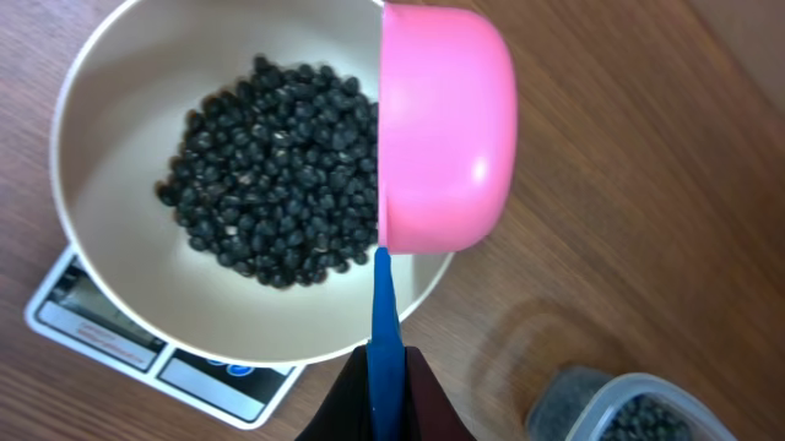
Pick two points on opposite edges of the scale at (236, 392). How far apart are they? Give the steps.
Real size ~ 15.3 cm
Edge pixels: (42, 284), (279, 403)
Apparent size = sqrt((279 - 42)**2 + (403 - 284)**2) = 265 px
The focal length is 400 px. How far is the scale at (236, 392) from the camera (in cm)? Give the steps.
Distance from the camera = focal length * real size / apparent size = 400 * 15.3 / 265 = 23.1 cm
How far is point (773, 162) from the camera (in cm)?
38.5
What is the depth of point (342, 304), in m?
0.215
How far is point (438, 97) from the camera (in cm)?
10.2
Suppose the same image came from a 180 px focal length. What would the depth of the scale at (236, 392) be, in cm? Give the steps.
Distance from the camera = focal length * real size / apparent size = 180 * 15.3 / 265 = 10.4 cm
